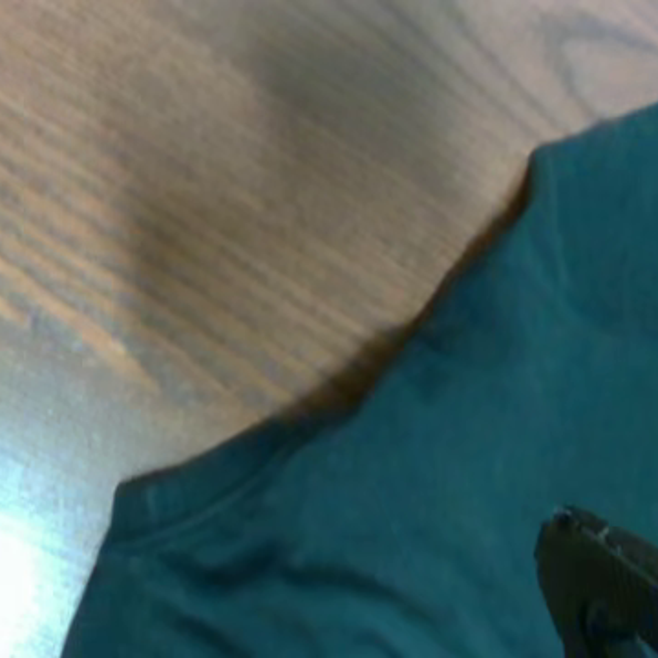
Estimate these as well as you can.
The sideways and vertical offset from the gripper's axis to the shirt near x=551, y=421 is 14.1 cm right and 9.5 cm down.
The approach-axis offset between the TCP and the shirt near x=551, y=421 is 16.9 cm.
